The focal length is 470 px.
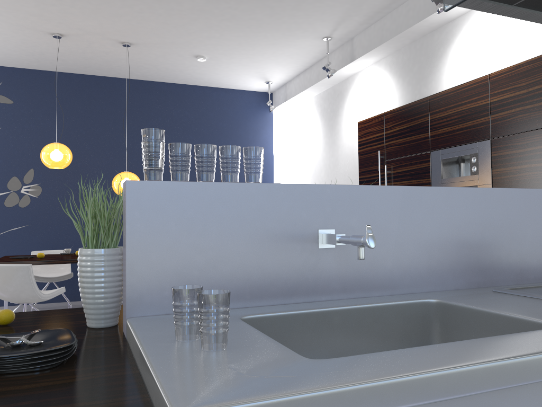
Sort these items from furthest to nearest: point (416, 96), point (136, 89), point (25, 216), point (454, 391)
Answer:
point (136, 89) > point (25, 216) > point (416, 96) > point (454, 391)

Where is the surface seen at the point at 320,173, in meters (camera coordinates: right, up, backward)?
(0.78, 0.47, -7.44)

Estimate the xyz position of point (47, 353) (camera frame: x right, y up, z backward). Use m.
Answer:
(-0.49, -0.33, -1.04)

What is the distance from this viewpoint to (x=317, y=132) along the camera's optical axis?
7.54m

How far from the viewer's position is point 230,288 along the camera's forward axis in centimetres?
145

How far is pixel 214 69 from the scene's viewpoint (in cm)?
714

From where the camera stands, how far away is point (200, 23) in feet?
18.0

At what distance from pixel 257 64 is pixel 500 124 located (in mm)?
3820

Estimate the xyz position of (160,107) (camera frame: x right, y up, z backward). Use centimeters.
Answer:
(-182, 158, -773)

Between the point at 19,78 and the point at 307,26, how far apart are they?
440 centimetres

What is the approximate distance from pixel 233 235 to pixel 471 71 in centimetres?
398

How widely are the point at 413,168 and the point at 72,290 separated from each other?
5253 mm

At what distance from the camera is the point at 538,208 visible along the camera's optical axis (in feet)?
6.44

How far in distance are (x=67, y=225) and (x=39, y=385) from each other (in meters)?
6.72

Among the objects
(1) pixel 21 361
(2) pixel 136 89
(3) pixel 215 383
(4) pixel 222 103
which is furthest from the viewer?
(4) pixel 222 103

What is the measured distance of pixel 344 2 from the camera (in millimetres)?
5022

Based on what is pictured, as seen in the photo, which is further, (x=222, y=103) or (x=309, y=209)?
(x=222, y=103)

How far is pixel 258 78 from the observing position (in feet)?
25.1

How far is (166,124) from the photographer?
25.5 feet

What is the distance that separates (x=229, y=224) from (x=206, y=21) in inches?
180

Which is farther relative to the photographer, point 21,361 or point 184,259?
point 184,259

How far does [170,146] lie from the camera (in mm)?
1433

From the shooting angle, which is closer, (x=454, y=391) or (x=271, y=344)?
(x=454, y=391)
